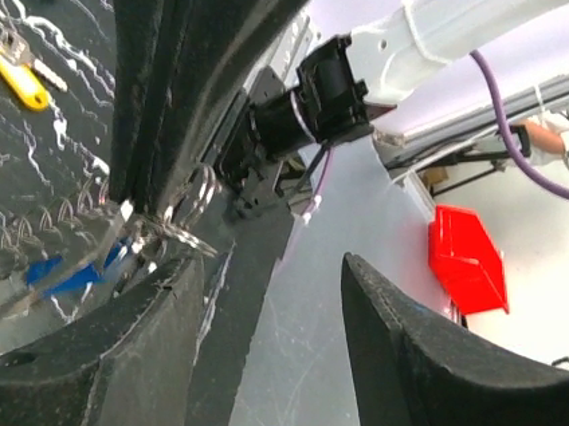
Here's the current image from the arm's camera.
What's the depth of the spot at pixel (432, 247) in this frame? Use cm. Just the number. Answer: 88.6
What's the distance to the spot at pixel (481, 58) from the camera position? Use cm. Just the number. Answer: 42.8
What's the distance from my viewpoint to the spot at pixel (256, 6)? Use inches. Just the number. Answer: 3.5
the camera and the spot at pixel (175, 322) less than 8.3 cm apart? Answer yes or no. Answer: No.
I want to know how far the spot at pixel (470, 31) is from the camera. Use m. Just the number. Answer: 0.388
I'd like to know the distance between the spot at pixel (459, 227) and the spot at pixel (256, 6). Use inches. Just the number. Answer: 34.9
